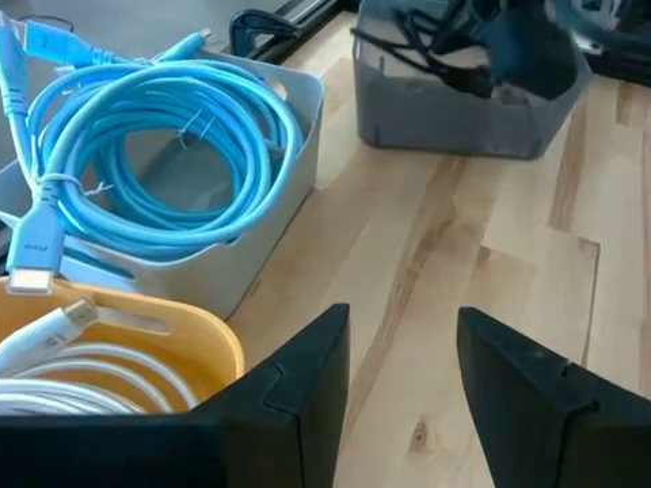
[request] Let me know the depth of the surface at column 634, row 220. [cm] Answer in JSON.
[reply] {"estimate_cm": 34.6}
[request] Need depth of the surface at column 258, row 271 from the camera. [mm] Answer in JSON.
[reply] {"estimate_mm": 316}
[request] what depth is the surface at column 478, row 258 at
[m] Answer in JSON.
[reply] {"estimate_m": 0.323}
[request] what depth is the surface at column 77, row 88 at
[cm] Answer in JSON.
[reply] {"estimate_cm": 27.7}
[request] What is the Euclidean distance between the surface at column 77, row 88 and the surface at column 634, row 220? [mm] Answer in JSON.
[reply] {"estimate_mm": 420}
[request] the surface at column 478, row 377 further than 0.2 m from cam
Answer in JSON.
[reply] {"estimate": false}
